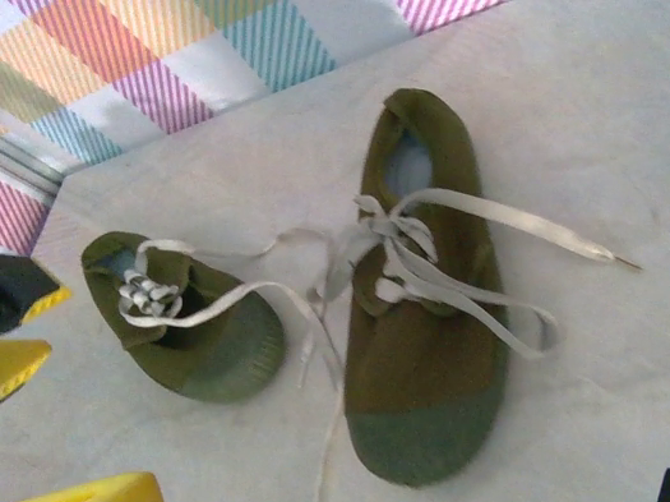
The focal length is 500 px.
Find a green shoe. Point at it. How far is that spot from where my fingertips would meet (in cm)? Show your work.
Where the fingertips would meet: pixel (410, 497), depth ≈ 9.3 cm
Green shoe: pixel (213, 354), depth ≈ 36.0 cm
Ahead = object depth − fingertip depth = 36.0 − 9.3 = 26.7 cm
Right of the fingertips ≈ -13.7 cm
Down from the fingertips ≈ -0.2 cm
Straight-line distance = √(ahead² + right² + down²) = √(26.7² + (-13.7)² + (-0.2)²) = 30.0 cm
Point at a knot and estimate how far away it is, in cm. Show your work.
Pixel: (155, 299)
Opposite edges: (119, 289), (181, 298)
Span in pixels = √((181 − 119)² + (298 − 289)²) = 63 px
True span ≈ 4.8 cm
Distance = focal length × true span ÷ span in pixels = 500 × 4.8 ÷ 63 = 38.1 cm
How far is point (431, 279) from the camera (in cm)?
27.3
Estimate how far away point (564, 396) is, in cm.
27.5
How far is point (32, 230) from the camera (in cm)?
72.9
